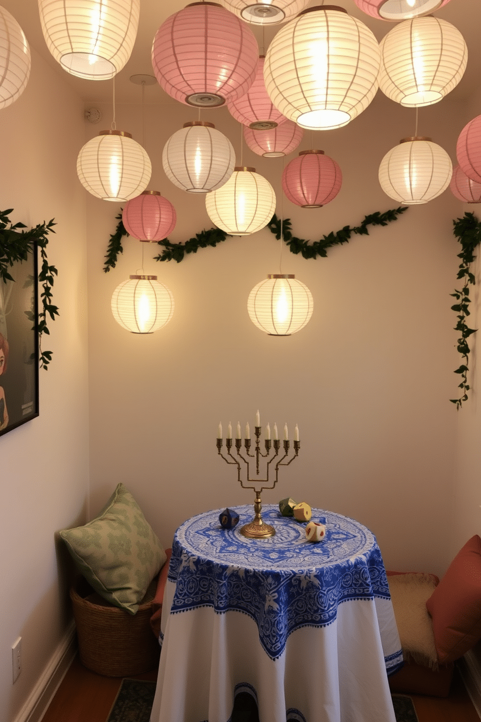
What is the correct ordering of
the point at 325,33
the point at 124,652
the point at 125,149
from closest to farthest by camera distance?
the point at 325,33
the point at 125,149
the point at 124,652

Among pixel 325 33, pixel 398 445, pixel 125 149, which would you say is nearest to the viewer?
pixel 325 33

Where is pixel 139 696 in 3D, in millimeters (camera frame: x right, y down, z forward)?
(-459, 1521, 2898)

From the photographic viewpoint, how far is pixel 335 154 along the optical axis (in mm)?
3519

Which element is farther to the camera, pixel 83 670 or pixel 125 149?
pixel 83 670

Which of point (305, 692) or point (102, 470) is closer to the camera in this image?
point (305, 692)

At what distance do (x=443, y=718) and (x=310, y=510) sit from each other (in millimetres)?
1033

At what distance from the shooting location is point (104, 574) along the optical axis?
3071 millimetres

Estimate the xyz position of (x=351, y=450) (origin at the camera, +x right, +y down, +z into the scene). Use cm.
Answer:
(63, 51, 362)

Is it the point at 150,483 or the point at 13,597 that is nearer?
the point at 13,597

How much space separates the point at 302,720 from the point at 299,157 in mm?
2160

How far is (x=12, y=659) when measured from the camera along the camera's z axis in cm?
251

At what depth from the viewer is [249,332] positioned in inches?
142

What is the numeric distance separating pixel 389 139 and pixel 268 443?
1.90 m

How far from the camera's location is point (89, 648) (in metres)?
3.10

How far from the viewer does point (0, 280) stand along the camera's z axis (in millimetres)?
2295

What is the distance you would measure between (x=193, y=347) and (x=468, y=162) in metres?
2.19

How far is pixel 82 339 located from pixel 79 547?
1135 mm

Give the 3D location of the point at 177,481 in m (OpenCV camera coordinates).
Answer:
(-0.37, 0.70, 3.70)

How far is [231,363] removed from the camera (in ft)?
11.9

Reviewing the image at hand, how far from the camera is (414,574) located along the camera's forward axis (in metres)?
3.46

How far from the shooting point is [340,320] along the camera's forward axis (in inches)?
141

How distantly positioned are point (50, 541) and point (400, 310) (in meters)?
2.19
